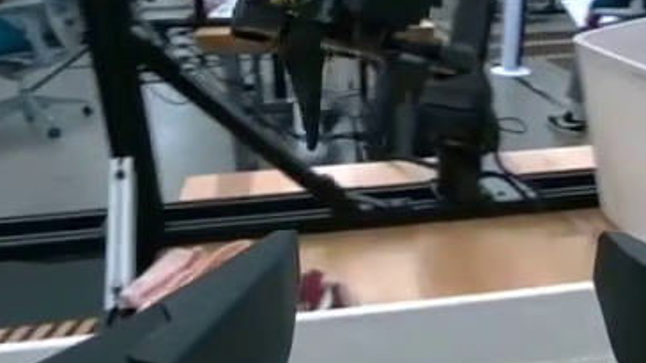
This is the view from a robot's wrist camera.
Need the closer of the surface at (328, 330) and the surface at (199, 185) to the camera.
the surface at (328, 330)
Need the closer of the surface at (84, 236) and the surface at (553, 316) to the camera.
the surface at (553, 316)
Need the closer of the surface at (346, 339) and the surface at (69, 87) to the camera.
the surface at (346, 339)
depth of the surface at (243, 294)
8.2 centimetres
